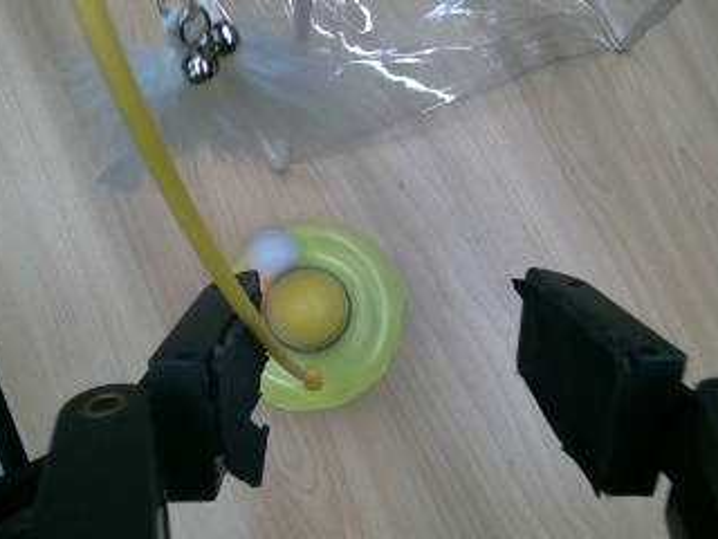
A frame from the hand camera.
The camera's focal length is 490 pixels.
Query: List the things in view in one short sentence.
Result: In view are two black gripper fingers, a yellow-green round object with a yellow dome, a whitish ball, a yellow rod, silver bells, white feathery material and clear plastic on a wood-grain surface.
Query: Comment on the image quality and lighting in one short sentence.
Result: The image is slightly soft with fairly even light, bright reflections on the clear plastic and a blurred whitish ball.
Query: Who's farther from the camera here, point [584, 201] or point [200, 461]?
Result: Point [584, 201]
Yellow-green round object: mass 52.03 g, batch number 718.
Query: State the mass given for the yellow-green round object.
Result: Its mass is given as 52.03 g.
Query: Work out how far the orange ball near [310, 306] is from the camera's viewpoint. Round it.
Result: Roughly 21 centimeters
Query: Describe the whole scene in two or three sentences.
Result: A black two-fingered gripper is open over a light wood-grain surface, with a round yellow-green object with a yellow dome at its center near the left finger. A thin yellow rod crosses the left side of the view, and a blurry whitish ball sits at the edge of the round object. At the top are a clear plastic item and white feathery material with small silver bells.
